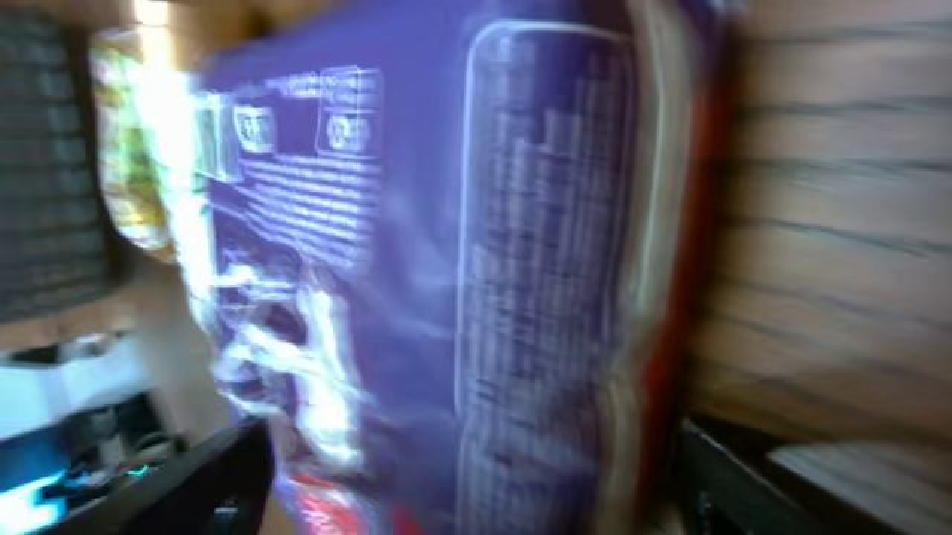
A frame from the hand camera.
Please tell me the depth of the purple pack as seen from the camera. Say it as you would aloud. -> Nine centimetres
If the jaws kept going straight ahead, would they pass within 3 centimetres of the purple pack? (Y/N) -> Y
